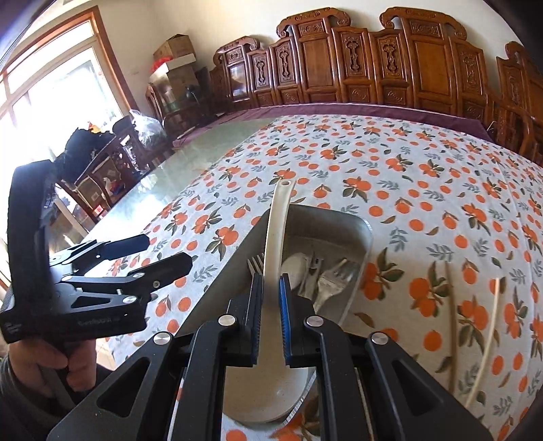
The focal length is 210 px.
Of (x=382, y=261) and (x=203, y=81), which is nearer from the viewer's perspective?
(x=382, y=261)

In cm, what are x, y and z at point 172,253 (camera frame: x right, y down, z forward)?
(-16.2, 4.2, 32.1)

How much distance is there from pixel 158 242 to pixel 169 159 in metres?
0.53

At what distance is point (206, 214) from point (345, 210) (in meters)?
0.24

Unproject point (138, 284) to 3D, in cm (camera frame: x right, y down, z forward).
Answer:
(-7.9, 3.4, 10.5)

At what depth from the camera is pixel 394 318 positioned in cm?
16.3

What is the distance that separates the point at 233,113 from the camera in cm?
149.4

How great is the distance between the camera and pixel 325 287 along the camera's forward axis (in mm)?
190

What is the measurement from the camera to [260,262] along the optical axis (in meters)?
0.23

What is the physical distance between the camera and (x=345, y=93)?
100.1 cm

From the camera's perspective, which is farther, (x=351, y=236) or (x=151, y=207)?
(x=151, y=207)

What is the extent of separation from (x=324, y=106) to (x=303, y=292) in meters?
1.15

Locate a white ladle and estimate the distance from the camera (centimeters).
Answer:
(277, 231), 12.6 centimeters

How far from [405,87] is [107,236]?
57.32 inches

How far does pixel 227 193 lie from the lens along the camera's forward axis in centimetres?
39.8

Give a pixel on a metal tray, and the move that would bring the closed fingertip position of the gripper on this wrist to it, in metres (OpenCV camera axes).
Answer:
(339, 221), offset (0.072, -0.045, 0.082)

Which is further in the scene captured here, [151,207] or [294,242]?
[151,207]

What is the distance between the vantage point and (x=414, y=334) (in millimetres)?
143

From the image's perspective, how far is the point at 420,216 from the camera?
230mm
